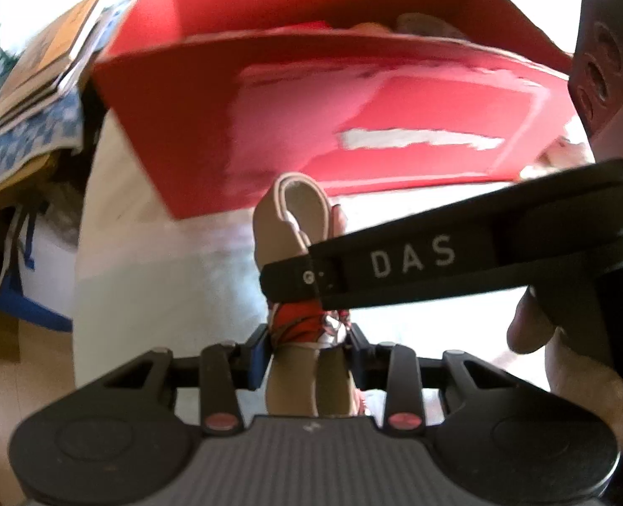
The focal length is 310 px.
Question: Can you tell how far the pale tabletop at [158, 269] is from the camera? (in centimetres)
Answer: 18.8

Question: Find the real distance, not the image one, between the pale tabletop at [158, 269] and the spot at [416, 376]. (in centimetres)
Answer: 17.2

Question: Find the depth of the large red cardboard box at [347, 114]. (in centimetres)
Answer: 14.2

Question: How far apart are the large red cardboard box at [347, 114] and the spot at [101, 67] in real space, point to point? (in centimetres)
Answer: 11.5

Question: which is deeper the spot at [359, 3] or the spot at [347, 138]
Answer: spot at [359, 3]

